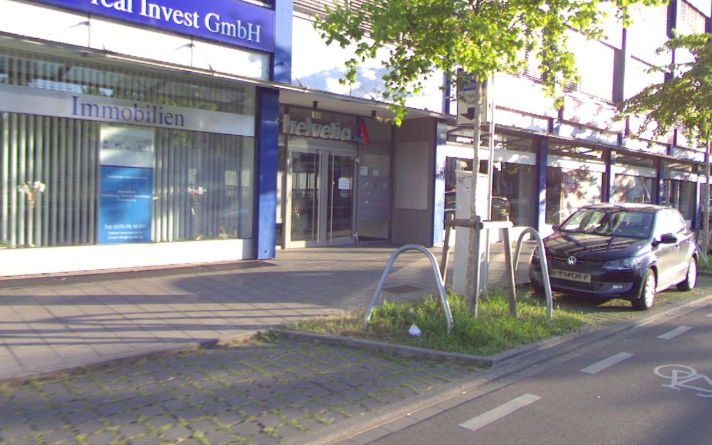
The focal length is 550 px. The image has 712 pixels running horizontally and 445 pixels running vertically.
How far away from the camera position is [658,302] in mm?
8511

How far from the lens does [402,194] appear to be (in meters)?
14.1

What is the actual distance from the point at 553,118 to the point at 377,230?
20.8 feet

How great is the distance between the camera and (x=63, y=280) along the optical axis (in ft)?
23.3

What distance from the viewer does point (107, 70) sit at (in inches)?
329

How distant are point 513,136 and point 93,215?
13.2 m

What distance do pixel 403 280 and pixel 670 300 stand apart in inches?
160

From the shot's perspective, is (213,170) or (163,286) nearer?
(163,286)

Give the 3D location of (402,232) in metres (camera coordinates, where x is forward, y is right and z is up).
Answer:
(14.17, 1.15, -0.23)

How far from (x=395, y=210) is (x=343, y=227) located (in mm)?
2192

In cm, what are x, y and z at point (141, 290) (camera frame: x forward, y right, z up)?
(670, -269, -83)

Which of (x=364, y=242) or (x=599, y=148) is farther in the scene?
(x=599, y=148)

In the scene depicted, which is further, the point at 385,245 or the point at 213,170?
the point at 385,245

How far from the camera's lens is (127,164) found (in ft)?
27.1

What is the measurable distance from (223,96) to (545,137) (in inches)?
461

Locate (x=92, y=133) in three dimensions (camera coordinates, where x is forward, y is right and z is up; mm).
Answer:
(8252, -4144, 1339)

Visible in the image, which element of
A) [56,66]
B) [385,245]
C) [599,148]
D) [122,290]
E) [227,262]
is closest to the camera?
[122,290]

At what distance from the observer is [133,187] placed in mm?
8383

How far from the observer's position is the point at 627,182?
21823 millimetres

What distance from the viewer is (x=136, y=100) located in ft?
26.7

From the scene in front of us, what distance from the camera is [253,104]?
9.96m

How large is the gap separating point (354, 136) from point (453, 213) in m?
6.73

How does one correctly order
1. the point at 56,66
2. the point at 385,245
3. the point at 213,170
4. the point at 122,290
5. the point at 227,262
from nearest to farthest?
1. the point at 122,290
2. the point at 56,66
3. the point at 227,262
4. the point at 213,170
5. the point at 385,245
